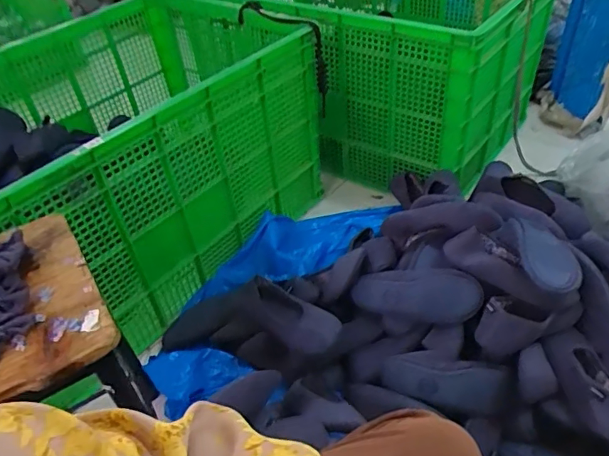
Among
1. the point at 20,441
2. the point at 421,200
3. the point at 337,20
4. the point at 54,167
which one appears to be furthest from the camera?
the point at 337,20

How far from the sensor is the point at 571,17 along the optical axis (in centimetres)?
178.2

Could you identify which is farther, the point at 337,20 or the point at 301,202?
the point at 301,202

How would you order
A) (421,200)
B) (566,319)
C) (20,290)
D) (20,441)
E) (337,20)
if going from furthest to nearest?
(337,20)
(421,200)
(566,319)
(20,290)
(20,441)

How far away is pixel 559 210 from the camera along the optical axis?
115.3 cm

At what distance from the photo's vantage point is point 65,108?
1454 millimetres

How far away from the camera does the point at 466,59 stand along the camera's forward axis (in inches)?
45.64

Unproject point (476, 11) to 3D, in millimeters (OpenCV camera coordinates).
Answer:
(668, -842, 1918)

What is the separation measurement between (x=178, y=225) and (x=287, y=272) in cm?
30.7

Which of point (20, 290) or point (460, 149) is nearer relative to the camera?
point (20, 290)

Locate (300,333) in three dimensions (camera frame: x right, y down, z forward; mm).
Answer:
(-8, 215, 1001)

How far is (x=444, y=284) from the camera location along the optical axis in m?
1.009

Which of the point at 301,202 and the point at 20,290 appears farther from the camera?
the point at 301,202

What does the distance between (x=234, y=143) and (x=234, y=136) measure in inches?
0.68

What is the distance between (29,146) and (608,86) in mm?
1722

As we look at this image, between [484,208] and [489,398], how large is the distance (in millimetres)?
386

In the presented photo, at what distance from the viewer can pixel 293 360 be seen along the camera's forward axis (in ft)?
3.420

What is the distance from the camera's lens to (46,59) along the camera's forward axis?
143.7 cm

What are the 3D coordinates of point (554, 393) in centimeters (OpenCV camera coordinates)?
(45.2, 29.8, 89.1)

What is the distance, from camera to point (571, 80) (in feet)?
6.044

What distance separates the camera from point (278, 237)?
1333mm

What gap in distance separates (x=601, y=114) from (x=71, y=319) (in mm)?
1710

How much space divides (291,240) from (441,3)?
1.232m
